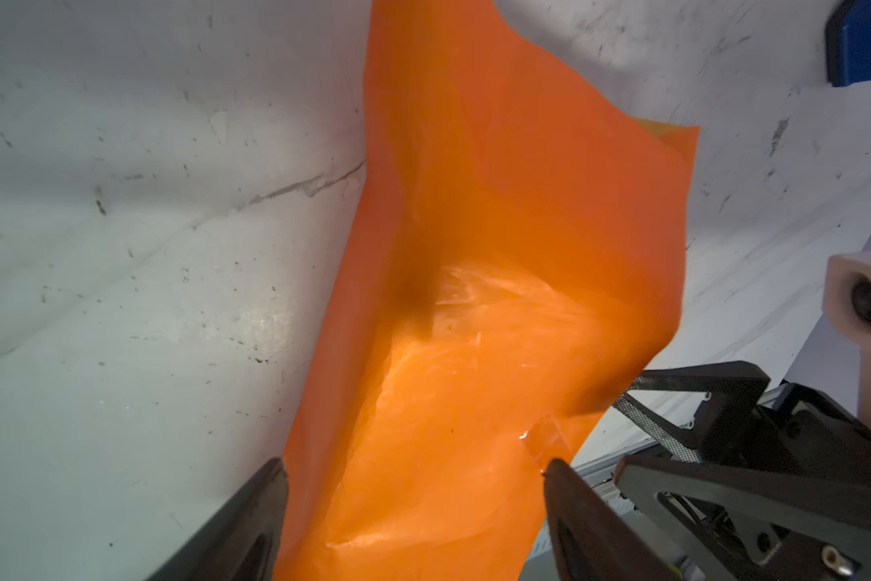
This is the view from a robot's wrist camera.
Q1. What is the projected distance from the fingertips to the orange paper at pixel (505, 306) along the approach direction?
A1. ~0.035 metres

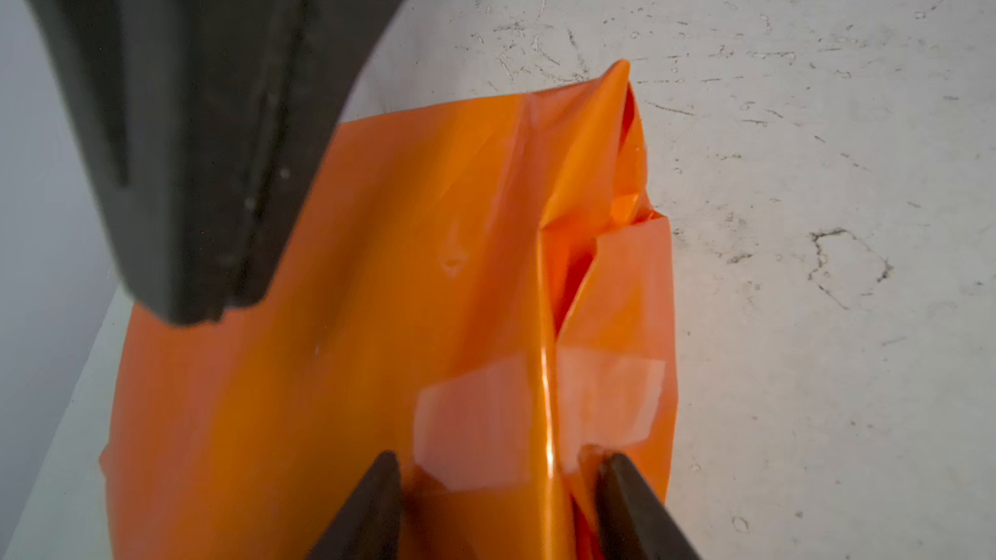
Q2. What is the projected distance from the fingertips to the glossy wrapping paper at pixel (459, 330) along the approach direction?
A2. ~0.018 metres

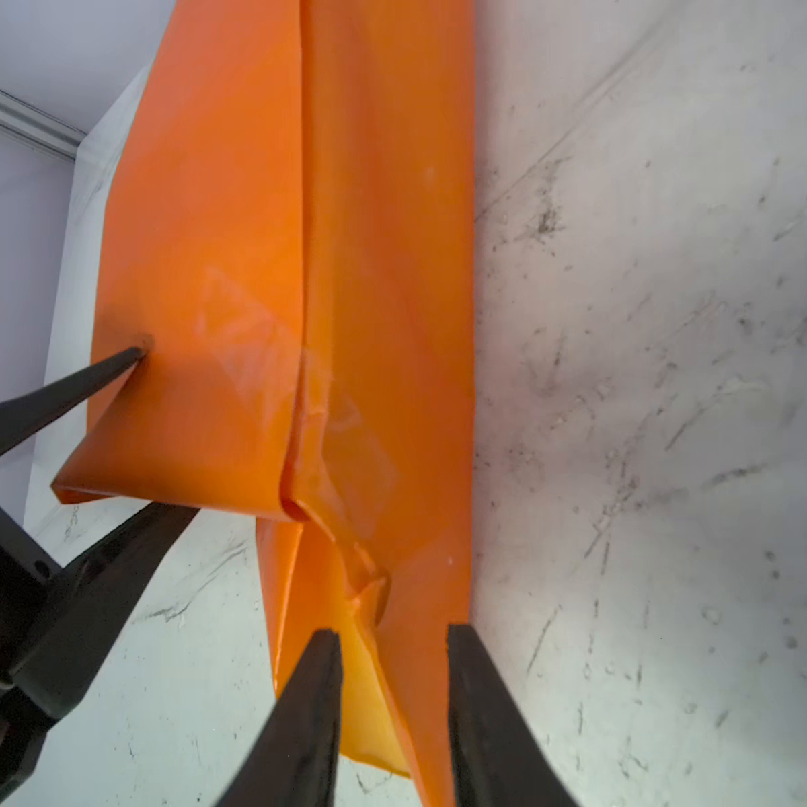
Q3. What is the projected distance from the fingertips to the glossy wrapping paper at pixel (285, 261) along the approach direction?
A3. ~0.048 metres

